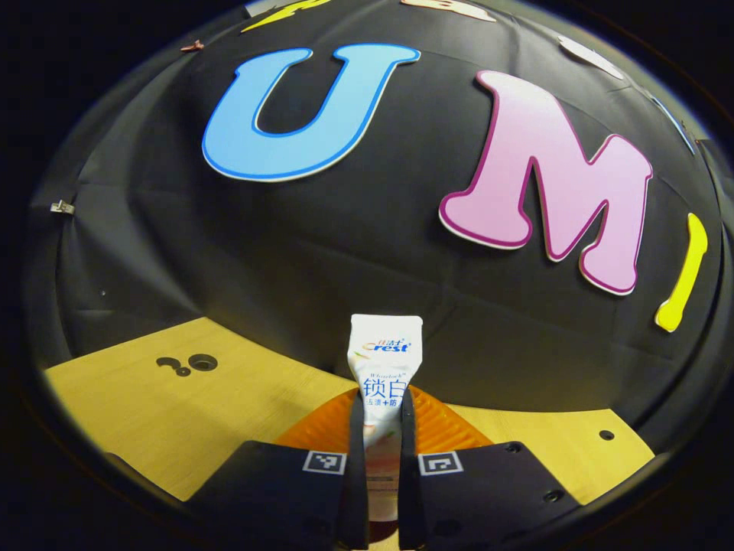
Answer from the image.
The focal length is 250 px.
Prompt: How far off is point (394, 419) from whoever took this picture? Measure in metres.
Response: 0.102 m from the camera.

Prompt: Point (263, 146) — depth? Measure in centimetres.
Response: Estimated at 27.5 cm.

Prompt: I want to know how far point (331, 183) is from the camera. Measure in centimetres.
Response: 28.5 cm.

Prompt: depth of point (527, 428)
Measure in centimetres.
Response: The depth is 28.9 cm.

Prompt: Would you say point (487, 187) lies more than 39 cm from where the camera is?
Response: no

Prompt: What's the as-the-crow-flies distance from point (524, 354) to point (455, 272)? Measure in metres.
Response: ~0.182 m

